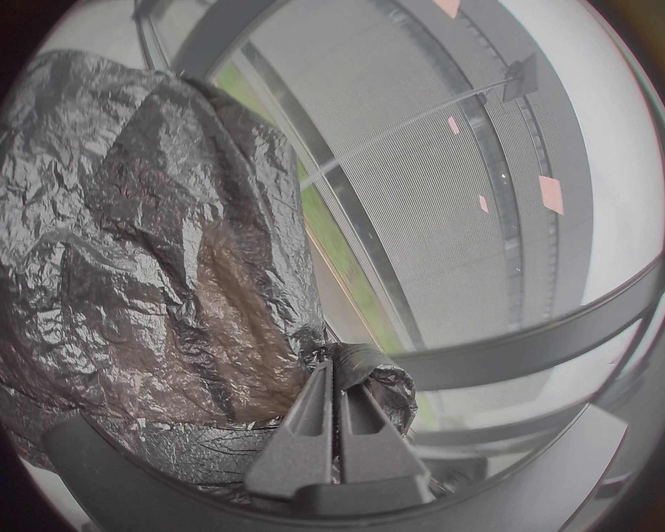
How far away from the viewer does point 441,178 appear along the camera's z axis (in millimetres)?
389

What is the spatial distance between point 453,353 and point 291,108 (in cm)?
103.1

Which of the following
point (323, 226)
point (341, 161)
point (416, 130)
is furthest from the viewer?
point (323, 226)

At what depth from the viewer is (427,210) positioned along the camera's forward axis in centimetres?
43.9

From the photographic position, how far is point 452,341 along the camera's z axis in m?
0.627

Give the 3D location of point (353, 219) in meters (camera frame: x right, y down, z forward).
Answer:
(0.060, -0.137, 0.524)

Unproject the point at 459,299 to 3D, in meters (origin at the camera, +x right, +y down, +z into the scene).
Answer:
(0.428, 0.112, 0.534)

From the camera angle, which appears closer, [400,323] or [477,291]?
[477,291]

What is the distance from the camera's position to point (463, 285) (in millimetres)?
504

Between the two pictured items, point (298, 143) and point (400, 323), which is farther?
point (400, 323)

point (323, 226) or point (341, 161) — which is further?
point (323, 226)

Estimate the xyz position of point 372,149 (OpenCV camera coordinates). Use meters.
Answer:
(0.101, -0.295, 0.409)

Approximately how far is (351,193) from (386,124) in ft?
0.664

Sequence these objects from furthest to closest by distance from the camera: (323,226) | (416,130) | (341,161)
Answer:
(323,226) > (341,161) > (416,130)

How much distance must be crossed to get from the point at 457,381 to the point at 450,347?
0.500 ft

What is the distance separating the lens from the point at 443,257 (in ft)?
1.592

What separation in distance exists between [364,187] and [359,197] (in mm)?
32

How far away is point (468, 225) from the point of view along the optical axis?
1.364 ft

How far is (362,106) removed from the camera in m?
0.359

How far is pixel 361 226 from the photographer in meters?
0.528

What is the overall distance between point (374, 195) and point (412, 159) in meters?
0.137

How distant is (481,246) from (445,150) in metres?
0.281

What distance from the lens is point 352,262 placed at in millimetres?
606
